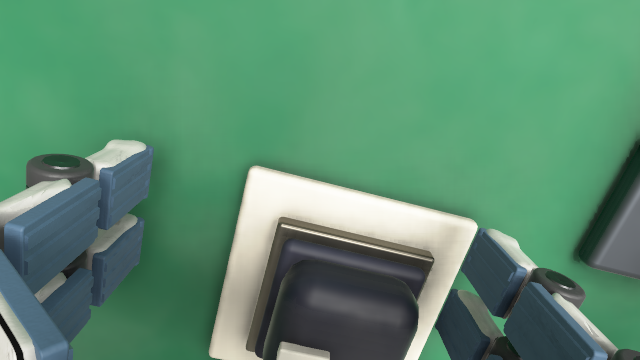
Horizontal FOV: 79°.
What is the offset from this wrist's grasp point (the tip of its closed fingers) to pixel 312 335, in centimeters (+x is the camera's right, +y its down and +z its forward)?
(0.2, 3.2, -0.5)

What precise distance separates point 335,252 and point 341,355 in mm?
38

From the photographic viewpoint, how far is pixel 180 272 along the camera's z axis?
0.606 ft

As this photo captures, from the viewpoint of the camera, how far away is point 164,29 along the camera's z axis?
14.7 centimetres

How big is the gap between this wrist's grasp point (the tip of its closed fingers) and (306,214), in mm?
22

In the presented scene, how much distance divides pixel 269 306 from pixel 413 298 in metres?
0.060

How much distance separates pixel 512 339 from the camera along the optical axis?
11.5cm

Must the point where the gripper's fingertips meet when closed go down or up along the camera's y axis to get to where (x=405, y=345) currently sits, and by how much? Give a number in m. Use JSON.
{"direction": "down", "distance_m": 0.038}

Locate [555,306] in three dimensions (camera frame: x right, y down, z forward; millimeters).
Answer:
(63, 34, 103)

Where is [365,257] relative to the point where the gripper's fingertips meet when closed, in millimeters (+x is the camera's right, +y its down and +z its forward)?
(23, 8, 13)

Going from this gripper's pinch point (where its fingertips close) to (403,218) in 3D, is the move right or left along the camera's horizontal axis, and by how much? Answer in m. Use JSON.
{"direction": "right", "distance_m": 0.041}

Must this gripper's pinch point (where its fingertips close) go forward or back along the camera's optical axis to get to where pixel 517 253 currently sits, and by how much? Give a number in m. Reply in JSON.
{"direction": "back", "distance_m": 0.019}

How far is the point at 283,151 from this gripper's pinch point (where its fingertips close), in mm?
42

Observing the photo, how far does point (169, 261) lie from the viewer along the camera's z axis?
182 millimetres

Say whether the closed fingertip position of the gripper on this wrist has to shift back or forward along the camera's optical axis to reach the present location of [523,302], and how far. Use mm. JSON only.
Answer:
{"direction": "back", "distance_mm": 33}

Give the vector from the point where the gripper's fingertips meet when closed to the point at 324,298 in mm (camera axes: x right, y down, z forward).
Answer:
(6, 18, -7)

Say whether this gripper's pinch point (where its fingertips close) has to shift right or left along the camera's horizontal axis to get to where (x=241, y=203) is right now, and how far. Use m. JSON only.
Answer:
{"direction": "left", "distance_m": 0.029}

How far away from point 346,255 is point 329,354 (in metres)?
0.037

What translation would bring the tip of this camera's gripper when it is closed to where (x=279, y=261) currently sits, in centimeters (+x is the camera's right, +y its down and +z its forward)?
(-1.2, 0.9, 1.1)

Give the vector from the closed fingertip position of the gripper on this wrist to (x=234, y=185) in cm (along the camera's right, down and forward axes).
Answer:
(-3.3, -2.2, 2.3)
